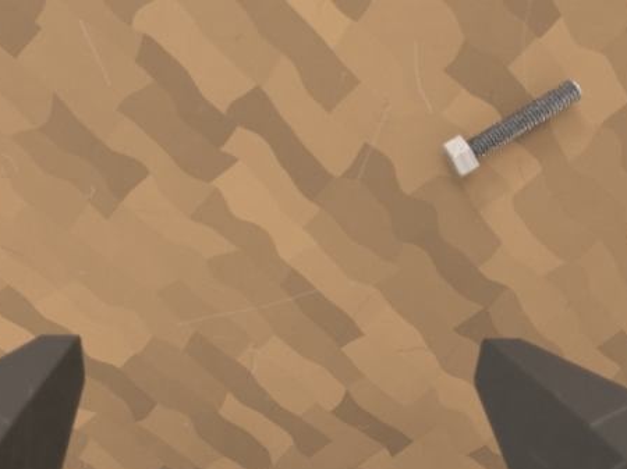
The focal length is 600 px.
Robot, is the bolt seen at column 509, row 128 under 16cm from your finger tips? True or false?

true

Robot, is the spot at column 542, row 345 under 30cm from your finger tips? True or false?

true

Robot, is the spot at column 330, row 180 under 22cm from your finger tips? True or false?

true

